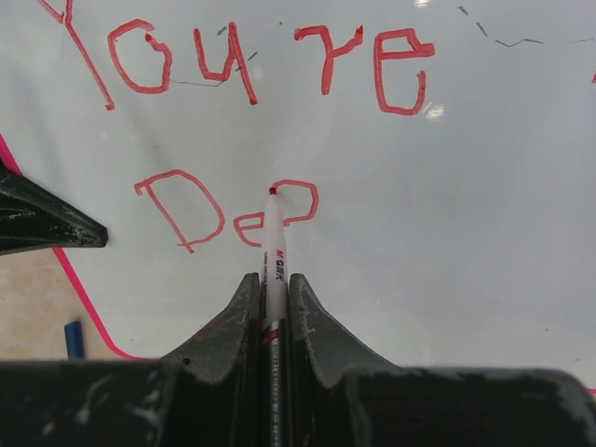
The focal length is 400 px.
[INFO] measured distance the whiteboard at pixel [472, 224] to the red marker at pixel [272, 237]: 102 millimetres
[INFO] pixel [582, 74] to pixel [186, 264] dist: 202 millimetres
[INFO] closer to viewer pixel [582, 74] vs the whiteboard at pixel [472, 224]: Pixel [582, 74]
